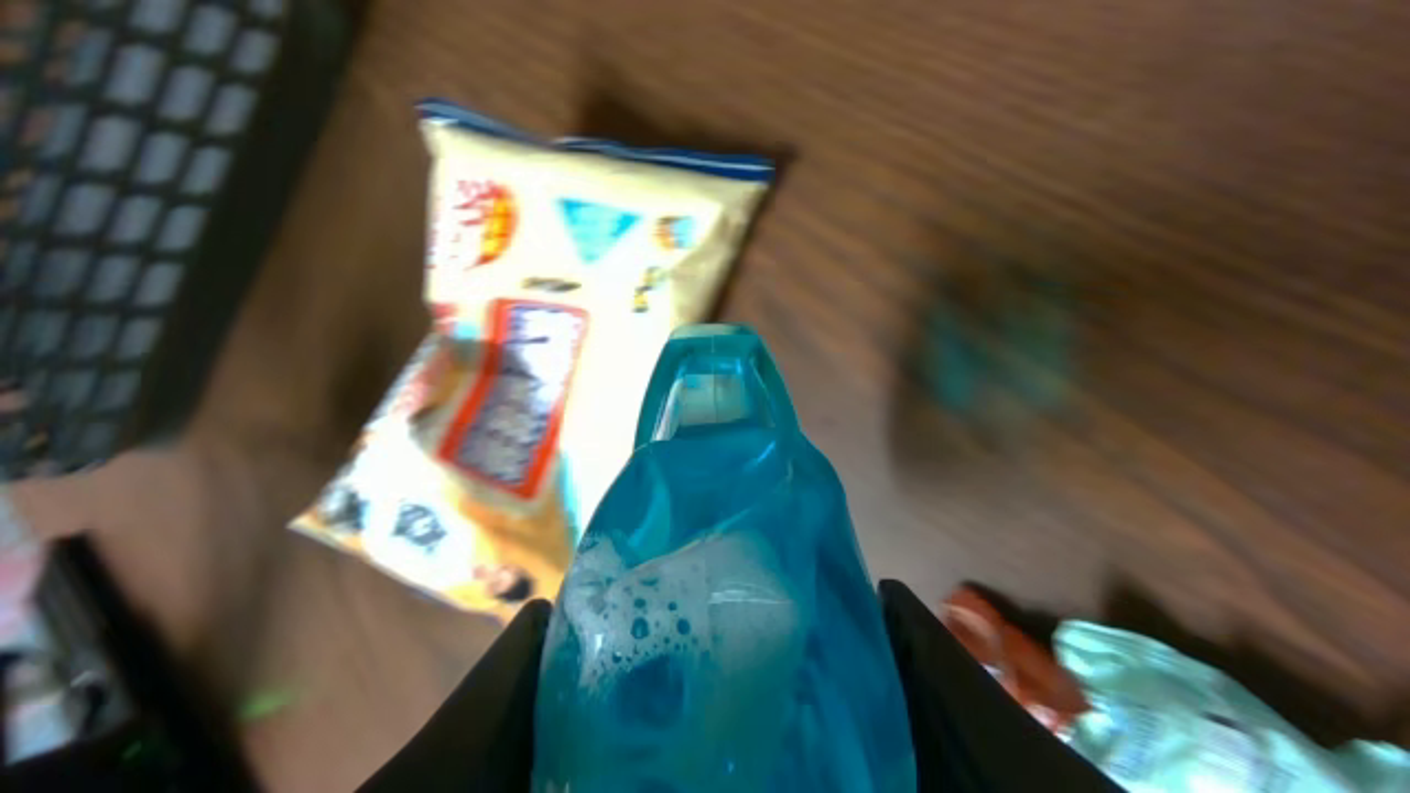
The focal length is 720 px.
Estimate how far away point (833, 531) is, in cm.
8.6
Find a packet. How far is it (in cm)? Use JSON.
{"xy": [584, 234], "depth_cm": 26.6}
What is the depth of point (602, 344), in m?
0.279
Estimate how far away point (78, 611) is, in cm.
47.5
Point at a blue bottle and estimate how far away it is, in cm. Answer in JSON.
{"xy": [721, 683], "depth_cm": 6.9}
